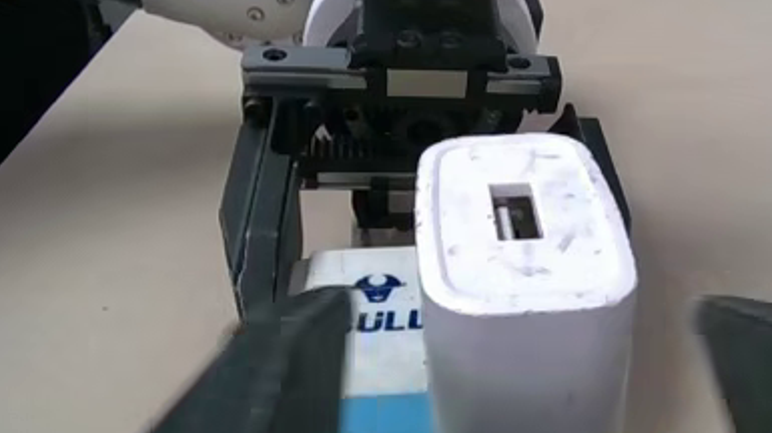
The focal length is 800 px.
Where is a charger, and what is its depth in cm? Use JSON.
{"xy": [524, 361], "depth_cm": 8.8}
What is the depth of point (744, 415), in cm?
10.0
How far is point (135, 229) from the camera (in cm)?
25.4
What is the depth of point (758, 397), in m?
0.095
